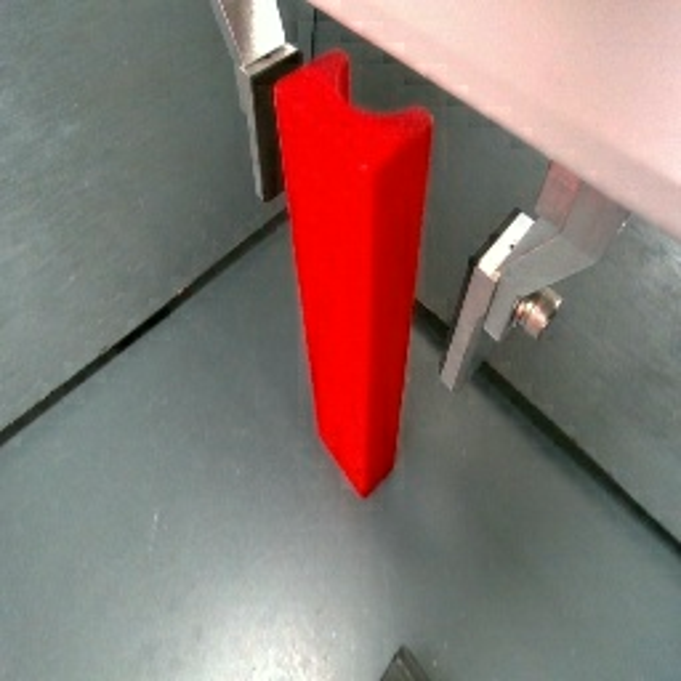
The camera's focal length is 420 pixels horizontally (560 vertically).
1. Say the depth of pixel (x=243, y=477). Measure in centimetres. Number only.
22.3
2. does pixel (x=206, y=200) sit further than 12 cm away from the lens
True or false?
True
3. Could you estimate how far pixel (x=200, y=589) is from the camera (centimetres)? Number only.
19.8
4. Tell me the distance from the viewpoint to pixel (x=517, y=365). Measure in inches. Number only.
8.9
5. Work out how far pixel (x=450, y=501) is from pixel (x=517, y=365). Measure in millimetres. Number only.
67
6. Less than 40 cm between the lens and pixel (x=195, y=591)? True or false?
True
